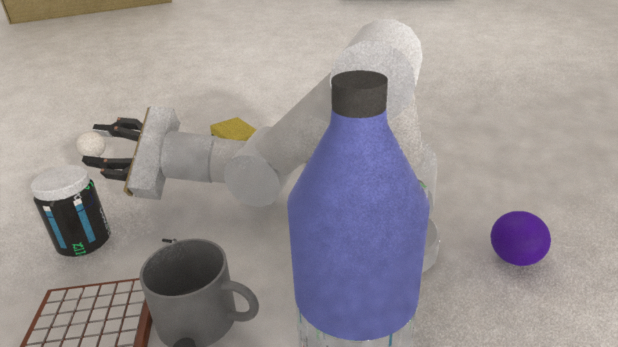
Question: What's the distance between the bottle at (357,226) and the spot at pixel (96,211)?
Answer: 46.6 cm.

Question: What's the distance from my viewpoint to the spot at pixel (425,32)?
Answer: 153.2 cm.

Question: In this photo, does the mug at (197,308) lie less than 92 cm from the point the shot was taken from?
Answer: Yep.

